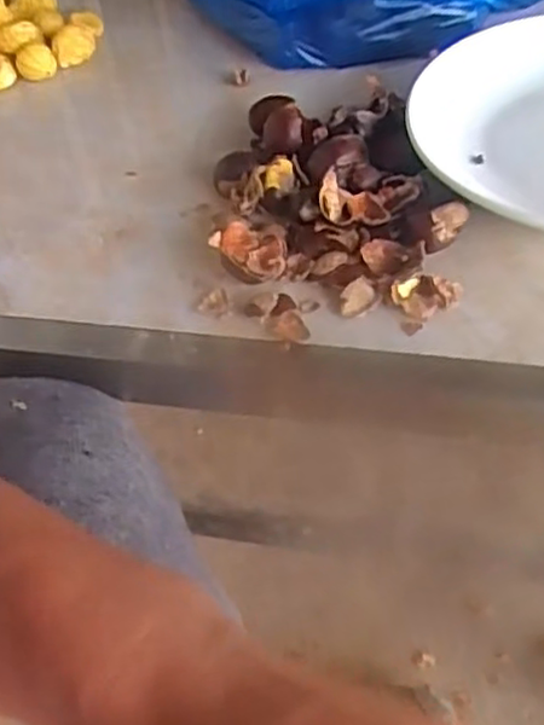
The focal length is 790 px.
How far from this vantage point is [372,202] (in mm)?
395

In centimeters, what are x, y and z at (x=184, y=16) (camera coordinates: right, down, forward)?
(-6.4, -25.9, 60.0)

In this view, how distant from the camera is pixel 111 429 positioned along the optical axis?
1.175 feet

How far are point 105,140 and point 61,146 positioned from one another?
0.029 m

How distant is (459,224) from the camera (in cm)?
36.9

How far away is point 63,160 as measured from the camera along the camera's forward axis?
0.488 m

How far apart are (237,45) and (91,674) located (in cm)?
46.3

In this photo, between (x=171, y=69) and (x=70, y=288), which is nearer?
(x=70, y=288)

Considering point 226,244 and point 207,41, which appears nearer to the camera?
point 226,244

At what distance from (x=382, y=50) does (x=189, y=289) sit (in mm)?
239

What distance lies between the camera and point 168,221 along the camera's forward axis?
0.433 meters

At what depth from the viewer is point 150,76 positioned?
54.8 centimetres

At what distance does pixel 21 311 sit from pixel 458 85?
27.1cm

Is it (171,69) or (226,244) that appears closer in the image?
(226,244)

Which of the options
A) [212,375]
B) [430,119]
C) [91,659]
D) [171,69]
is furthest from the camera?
[171,69]

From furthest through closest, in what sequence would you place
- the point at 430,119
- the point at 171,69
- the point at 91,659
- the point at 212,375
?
the point at 171,69 → the point at 430,119 → the point at 212,375 → the point at 91,659

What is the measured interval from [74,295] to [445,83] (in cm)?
23.7

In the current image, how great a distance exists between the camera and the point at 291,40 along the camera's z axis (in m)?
0.515

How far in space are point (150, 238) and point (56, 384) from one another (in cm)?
9.8

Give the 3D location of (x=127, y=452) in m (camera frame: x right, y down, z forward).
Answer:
(-0.065, 0.041, 0.363)

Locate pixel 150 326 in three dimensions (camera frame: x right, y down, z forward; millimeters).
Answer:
(-56, -17, 376)

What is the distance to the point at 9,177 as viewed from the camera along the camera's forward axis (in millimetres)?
480

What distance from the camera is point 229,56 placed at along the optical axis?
1.789 ft
